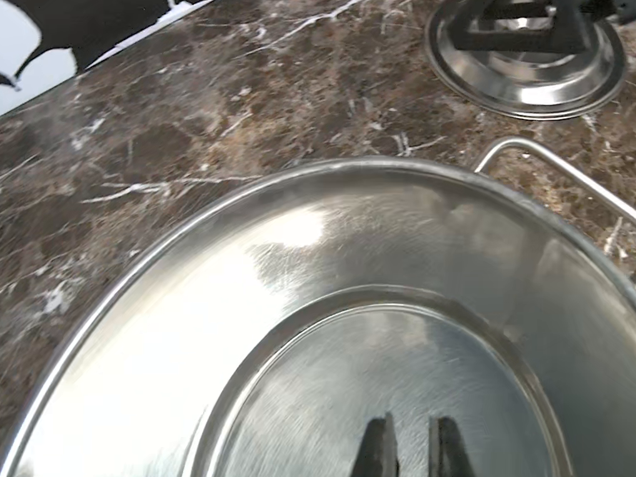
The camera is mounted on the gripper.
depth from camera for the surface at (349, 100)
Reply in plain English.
0.483 m from the camera.
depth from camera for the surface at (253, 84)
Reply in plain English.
0.517 m from the camera.
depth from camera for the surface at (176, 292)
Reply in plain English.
0.239 m from the camera.
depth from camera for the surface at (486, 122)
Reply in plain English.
0.438 m from the camera.
